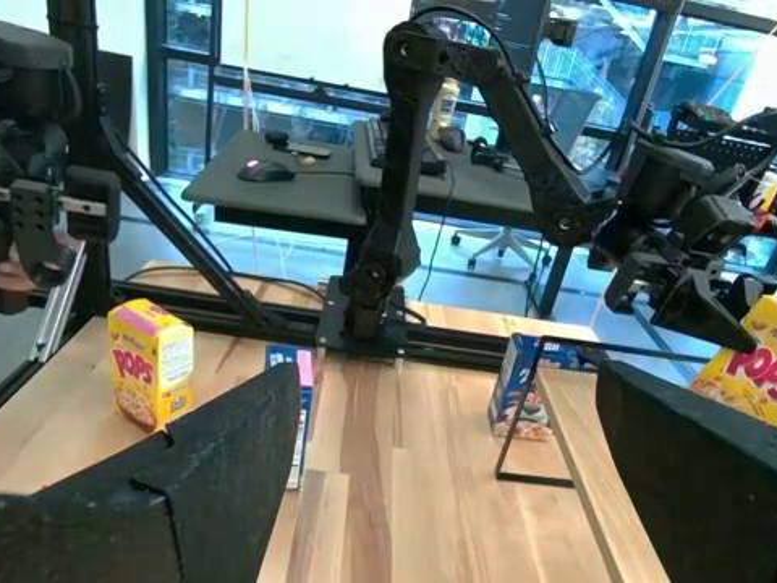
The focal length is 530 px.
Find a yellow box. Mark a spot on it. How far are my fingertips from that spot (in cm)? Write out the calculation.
Where the fingertips would meet: at (455, 381), depth ~ 10.9 cm
Yellow box: at (152, 337), depth ~ 48.1 cm
Forward = object depth - fingertip depth = 48.1 - 10.9 = 37.2 cm
Right of the fingertips ~ -24.2 cm
Down from the fingertips ~ 2.4 cm
Total distance = sqrt(forward**2 + right**2 + down**2) = sqrt(37.2**2 + (-24.2)**2 + 2.4**2) = 44.4 cm
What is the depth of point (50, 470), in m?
0.475
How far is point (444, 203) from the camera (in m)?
1.054
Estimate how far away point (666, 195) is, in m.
0.505
